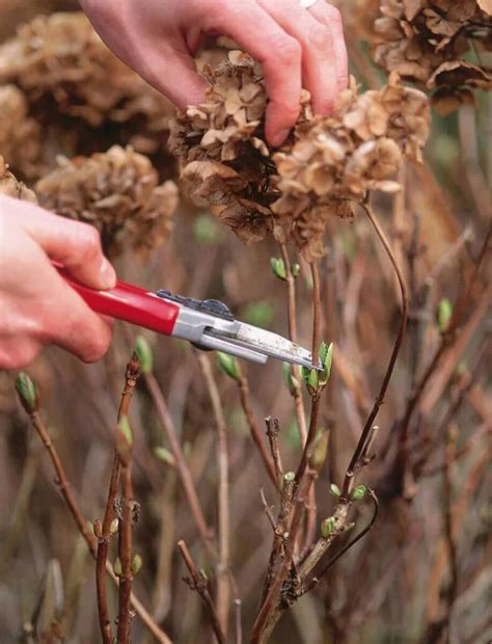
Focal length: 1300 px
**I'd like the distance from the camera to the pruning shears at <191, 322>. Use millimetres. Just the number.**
603

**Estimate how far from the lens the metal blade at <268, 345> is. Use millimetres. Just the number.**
606

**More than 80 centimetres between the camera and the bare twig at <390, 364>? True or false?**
False

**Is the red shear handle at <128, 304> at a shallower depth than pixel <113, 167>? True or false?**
True

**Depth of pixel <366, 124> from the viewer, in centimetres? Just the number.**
57.0

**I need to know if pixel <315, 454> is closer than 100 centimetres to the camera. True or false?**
True

